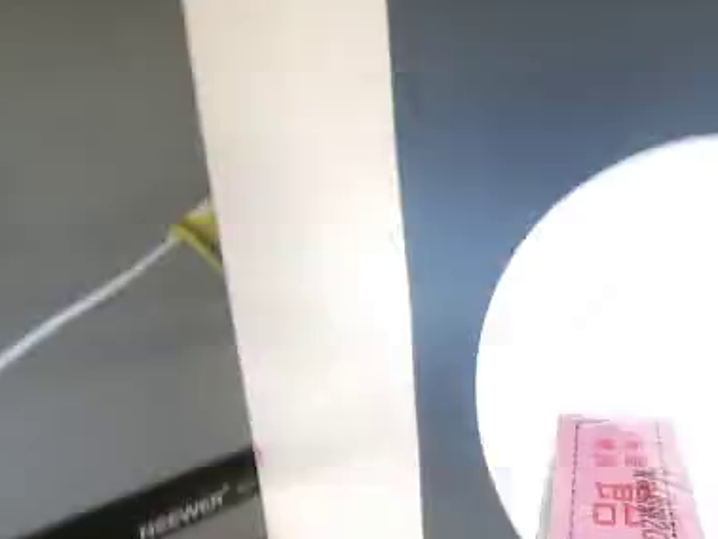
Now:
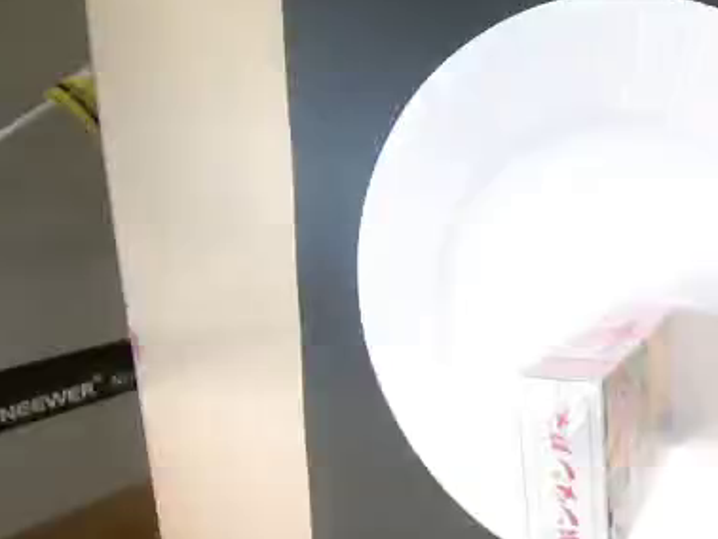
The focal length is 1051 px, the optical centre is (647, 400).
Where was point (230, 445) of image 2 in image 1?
out of view
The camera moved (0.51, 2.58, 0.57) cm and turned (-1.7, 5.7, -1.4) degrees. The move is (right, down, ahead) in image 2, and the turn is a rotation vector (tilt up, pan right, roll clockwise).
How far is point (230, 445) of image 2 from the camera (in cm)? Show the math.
Same point in image 1: out of view, so can't triangulate
Depth by eye ~ 35.6 cm
